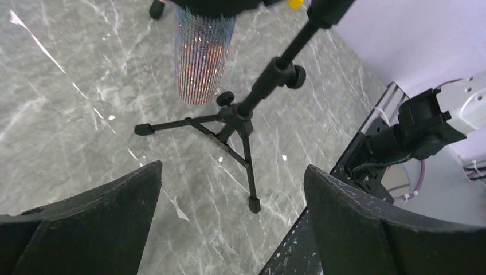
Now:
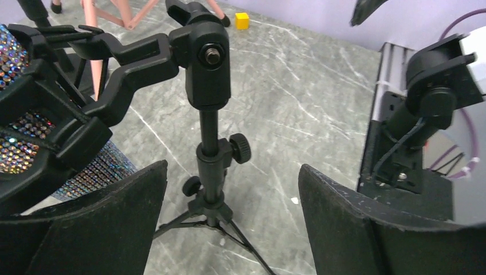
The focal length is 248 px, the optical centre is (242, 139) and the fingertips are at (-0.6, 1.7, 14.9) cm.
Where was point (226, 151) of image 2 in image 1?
[292, 72]
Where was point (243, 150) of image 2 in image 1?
[301, 79]
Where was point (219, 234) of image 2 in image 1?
[221, 151]
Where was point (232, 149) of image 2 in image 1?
[293, 75]
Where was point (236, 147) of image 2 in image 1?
[297, 75]
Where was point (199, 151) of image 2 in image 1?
[273, 61]
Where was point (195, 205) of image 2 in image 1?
[226, 112]
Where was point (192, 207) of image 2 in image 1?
[222, 112]
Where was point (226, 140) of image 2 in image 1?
[293, 65]
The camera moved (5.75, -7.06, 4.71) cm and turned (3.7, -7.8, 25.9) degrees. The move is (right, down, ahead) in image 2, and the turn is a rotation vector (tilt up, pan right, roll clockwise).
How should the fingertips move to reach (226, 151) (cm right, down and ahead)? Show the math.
In image 1: (292, 72)
Lens distortion: small
Without the rotation = (292, 72) rotated by (-3.7, 7.8, -25.9) degrees = (294, 64)
Shift in y = 64 - 151 = -87 px
Pixels from centre = 64 - 139 = -75 px
Depth = (focal length * move down - pixels from centre * move ahead) / shift = (248 * (-7.06) - (-75) * 4.71) / (-87) = (-1750.88 - (-353.25)) / (-87) = -1397.63 / (-87) = 16.1 cm
Right of the camera = (x - centre x) * depth / focal length = (226 - 242) * 16.1 / 248 = -1.0 cm
Down from the camera = (y - centre y) * depth / focal length = (151 - 139) * 16.1 / 248 = 0.8 cm
From the fingertips = (right, down, depth) - fingertips = (-1.0, 0.8, 16.1) - (-0.6, 1.7, 14.9) = (-0.4, -0.9, 1.2) cm
Would the fingertips close on that exact spot? maybe
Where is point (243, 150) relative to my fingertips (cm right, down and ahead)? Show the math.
In image 1: (301, 79)
Lens distortion: small
Without the rotation = (301, 79) rotated by (-3.7, 7.8, -25.9) degrees = (306, 66)
Shift in y = 66 - 150 = -84 px
Pixels from centre = 66 - 139 = -73 px
Depth = (focal length * move down - pixels from centre * move ahead) / shift = (248 * (-7.06) - (-73) * 4.71) / (-84) = (-1750.88 - (-343.83)) / (-84) = -1407.05 / (-84) = 16.8 cm
Right of the camera = (x - centre x) * depth / focal length = (243 - 242) * 16.8 / 248 = 0.1 cm
Down from the camera = (y - centre y) * depth / focal length = (150 - 139) * 16.8 / 248 = 0.7 cm
From the fingertips = (right, down, depth) - fingertips = (0.1, 0.7, 16.8) - (-0.6, 1.7, 14.9) = (0.7, -1.0, 1.9) cm
Would the fingertips close on that exact spot? no
